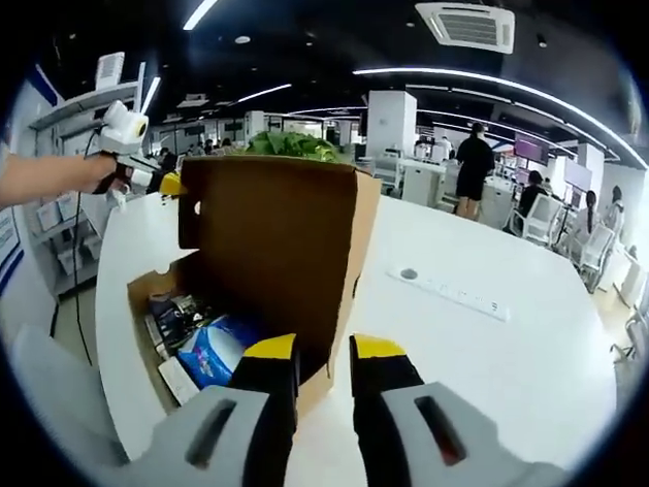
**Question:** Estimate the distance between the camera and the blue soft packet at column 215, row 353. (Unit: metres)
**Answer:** roughly 0.18 m

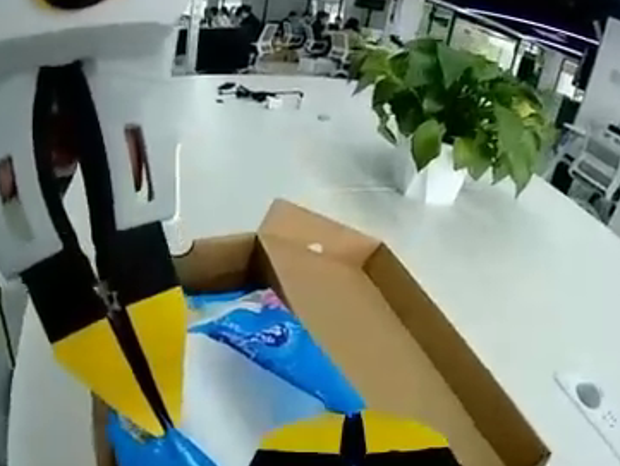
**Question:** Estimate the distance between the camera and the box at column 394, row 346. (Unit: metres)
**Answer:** roughly 0.32 m

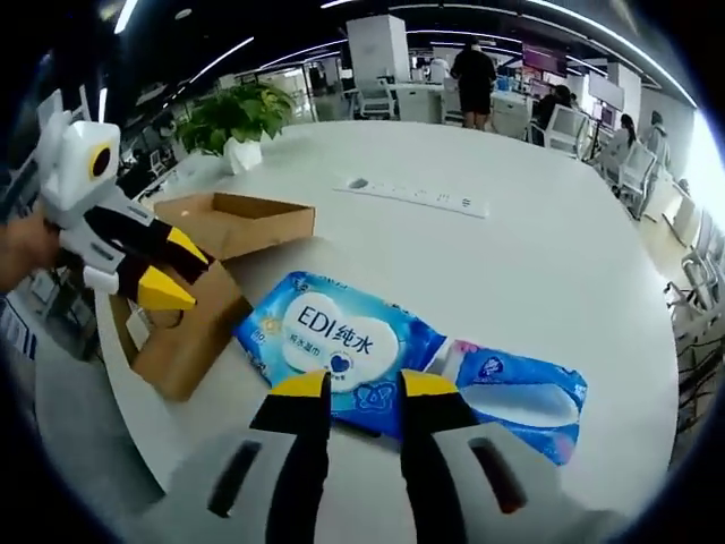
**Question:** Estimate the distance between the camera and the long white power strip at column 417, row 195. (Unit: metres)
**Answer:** roughly 0.41 m

